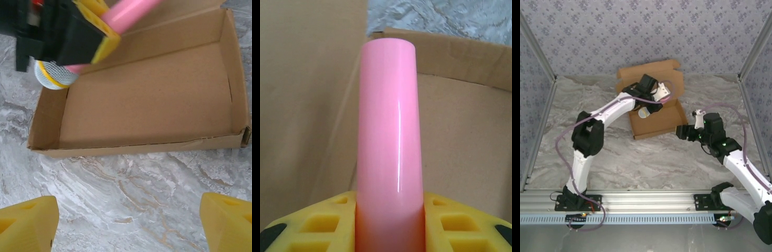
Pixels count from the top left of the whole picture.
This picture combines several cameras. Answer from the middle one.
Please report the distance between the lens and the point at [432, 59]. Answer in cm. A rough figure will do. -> 19
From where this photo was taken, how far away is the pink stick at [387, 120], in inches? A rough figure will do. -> 3
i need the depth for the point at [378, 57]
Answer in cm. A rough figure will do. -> 8
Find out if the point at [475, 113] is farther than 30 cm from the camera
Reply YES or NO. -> NO.
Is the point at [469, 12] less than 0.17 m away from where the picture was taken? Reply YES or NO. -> NO.
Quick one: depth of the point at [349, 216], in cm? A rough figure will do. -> 7
